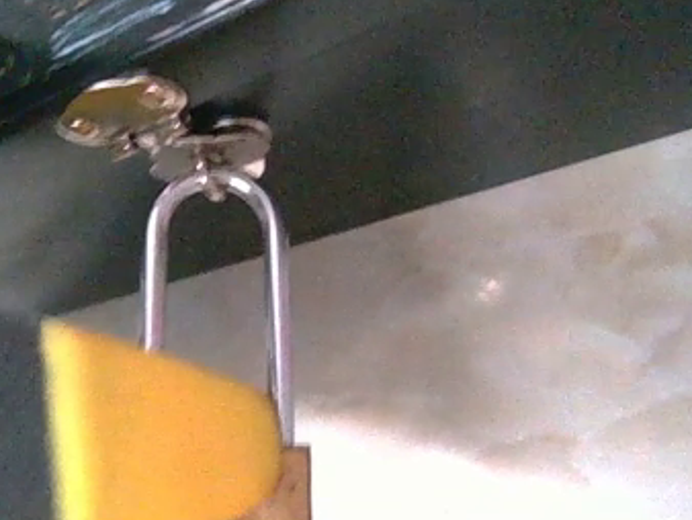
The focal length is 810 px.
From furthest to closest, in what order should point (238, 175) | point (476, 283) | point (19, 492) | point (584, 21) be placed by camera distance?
point (476, 283)
point (238, 175)
point (584, 21)
point (19, 492)

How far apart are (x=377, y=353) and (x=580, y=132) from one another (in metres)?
0.063

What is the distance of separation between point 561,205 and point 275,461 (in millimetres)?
83

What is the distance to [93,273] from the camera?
20.2 cm

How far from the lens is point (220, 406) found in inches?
4.43

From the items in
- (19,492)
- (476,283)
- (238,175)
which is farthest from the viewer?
(476,283)

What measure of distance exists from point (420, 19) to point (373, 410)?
92 millimetres

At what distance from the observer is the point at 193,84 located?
121 mm

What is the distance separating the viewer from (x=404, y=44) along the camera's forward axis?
118 millimetres

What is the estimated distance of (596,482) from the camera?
150mm

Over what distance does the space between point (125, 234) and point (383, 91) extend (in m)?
0.078

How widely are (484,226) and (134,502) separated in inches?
3.97

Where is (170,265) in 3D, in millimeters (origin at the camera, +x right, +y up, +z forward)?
(-45, -1, 205)

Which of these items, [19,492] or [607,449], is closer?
[19,492]

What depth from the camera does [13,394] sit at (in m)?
0.094

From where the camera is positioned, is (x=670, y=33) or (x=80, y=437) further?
(x=670, y=33)

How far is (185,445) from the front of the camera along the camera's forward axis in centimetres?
10.7

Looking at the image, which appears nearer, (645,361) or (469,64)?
(469,64)

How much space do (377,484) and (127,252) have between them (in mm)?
79

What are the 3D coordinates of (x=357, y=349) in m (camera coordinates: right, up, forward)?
(0.002, -0.020, 0.182)

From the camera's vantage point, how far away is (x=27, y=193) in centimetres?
15.3

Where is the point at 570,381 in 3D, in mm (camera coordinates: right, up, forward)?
(43, -23, 157)

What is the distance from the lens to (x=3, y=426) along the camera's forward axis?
93mm
